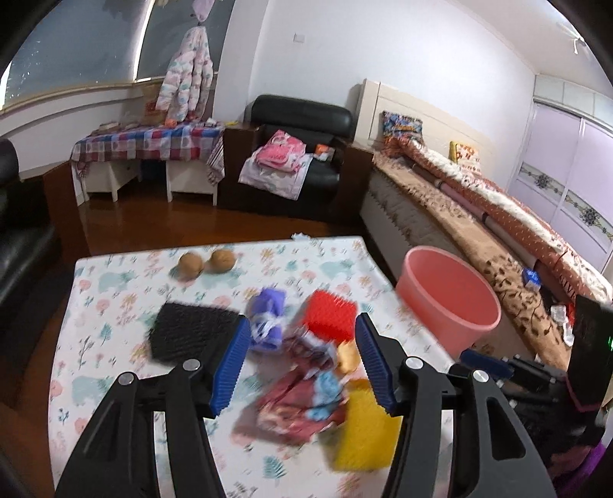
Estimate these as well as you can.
Q: For the point at 316,119 and the point at 195,90, how much farther from the camera is the first?
[1] 0.24 m
[2] 0.16 m
[3] 0.35 m
[4] 0.51 m
A: 3
Q: Tell me the distance from the viewpoint to the point at 397,207.
[1] 1.64 m
[2] 1.07 m
A: 2
Q: hey which is further back, the point at 107,195 or the point at 252,139
[1] the point at 252,139
[2] the point at 107,195
A: 2
Q: Looking at this photo, what's the depth of the point at 273,256?
[1] 0.20 m
[2] 0.10 m
[3] 0.72 m
[4] 0.38 m
A: 4
Q: Compute the depth of the point at 335,321 in camera coordinates.
[1] 0.51 m
[2] 0.25 m
A: 2
Q: Checking: how far is the point at 397,207 from the point at 107,195?
[1] 0.53 m
[2] 2.14 m
[3] 1.34 m
[4] 0.84 m
A: 2
